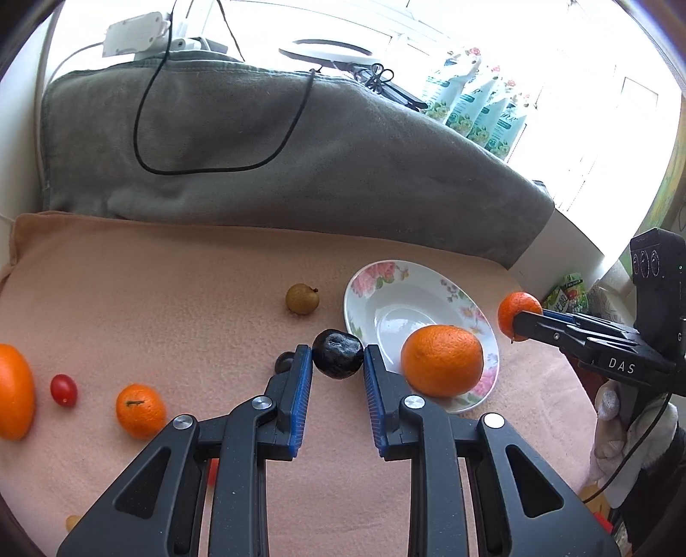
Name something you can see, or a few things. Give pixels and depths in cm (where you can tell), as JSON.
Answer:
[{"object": "dark plum", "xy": [337, 353], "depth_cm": 11.3}, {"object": "big orange", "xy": [15, 392]}, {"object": "grey folded blanket", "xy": [257, 145], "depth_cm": 22.2}, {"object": "mandarin", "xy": [140, 411], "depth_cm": 11.2}, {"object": "cherry tomato", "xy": [64, 390]}, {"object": "longan", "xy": [302, 298], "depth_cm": 22.8}]

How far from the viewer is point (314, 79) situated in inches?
7.99

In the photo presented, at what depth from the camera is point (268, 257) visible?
0.277 metres

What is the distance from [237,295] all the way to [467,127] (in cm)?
51.7

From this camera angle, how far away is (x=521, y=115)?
38.5 centimetres

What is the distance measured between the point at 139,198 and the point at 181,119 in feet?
0.348

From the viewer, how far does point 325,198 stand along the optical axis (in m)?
0.266

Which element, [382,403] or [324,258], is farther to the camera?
[324,258]

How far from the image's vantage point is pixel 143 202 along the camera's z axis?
225 millimetres

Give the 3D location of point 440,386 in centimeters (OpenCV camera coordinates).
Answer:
(7.6, 7.5, 17.5)

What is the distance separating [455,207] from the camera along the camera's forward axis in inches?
13.21

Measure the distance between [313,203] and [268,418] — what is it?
23.2 centimetres

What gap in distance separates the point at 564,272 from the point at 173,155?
933 millimetres

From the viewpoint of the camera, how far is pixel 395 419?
72 mm

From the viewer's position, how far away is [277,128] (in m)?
0.216

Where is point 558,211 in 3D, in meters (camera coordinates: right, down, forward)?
(0.469, -0.158, 0.400)

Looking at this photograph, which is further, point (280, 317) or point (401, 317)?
point (401, 317)
